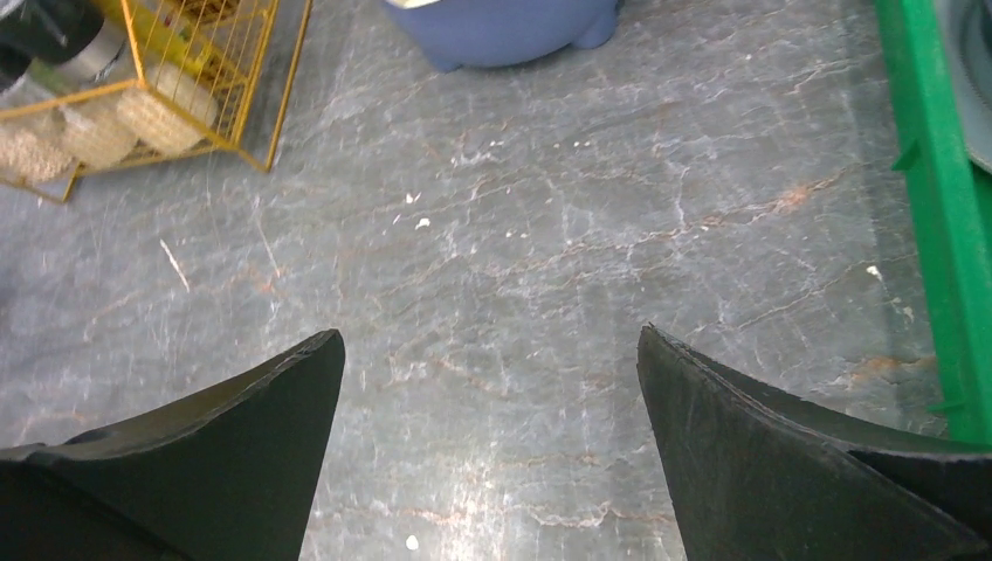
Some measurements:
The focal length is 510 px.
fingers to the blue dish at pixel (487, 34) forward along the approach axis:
249 millimetres
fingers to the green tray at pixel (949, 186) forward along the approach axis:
79 millimetres
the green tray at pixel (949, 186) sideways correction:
right: 189 millimetres
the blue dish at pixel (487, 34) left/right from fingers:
left: 2 millimetres
